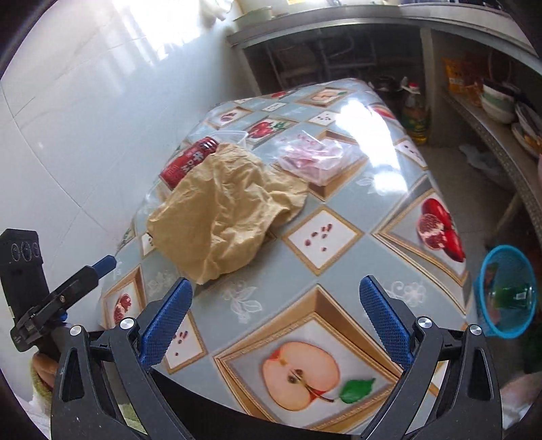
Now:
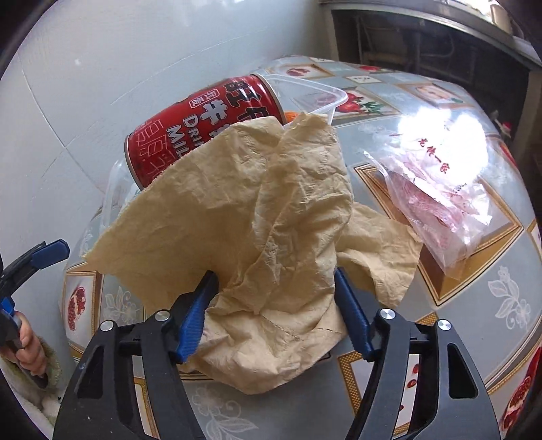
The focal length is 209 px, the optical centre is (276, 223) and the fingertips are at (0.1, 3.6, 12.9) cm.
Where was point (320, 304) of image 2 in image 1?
[257, 207]
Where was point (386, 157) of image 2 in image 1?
[283, 152]
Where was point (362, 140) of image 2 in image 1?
[271, 149]
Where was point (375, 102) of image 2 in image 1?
[281, 122]
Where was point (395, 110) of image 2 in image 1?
[294, 122]
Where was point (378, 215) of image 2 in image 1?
[284, 175]
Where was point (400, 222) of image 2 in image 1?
[292, 177]
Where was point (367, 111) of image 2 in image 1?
[275, 130]
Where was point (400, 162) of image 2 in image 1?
[291, 152]
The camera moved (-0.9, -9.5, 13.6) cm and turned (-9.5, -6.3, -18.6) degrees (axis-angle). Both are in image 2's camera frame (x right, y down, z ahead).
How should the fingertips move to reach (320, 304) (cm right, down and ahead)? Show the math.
In image 1: (257, 207)
Lens distortion: small
Without the rotation = (257, 207) rotated by (9.5, 6.3, 18.6) degrees = (291, 170)
Parallax in y = 170 − 304 = -134 px
Pixels from centre = 170 − 223 = -53 px
Depth = (focal length × move down − pixels from centre × move ahead) ÷ parallax = (209 × (-9.5) − (-53) × 13.6) ÷ (-134) = (-1985.5 − (-720.8)) ÷ (-134) = -1264.7 ÷ (-134) = 9.4 cm
Right of the camera ≈ 2.1 cm
Down from the camera ≈ 3.9 cm
Offset = (right, down, depth) − fingertips = (2.1, 3.9, 9.4) − (0.1, 3.6, 12.9) = (2.0, 0.3, -3.5) cm
Between the fingers? maybe
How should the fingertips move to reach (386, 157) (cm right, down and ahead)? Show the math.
In image 1: (283, 152)
Lens distortion: too large to triangulate
Estimated depth ≈ 17.4 cm
Right of the camera ≈ 10.5 cm
Down from the camera ≈ -6.3 cm
Offset = (right, down, depth) − fingertips = (10.5, -6.3, 17.4) − (0.1, 3.6, 12.9) = (10.4, -9.9, 4.5) cm
Between the fingers? no
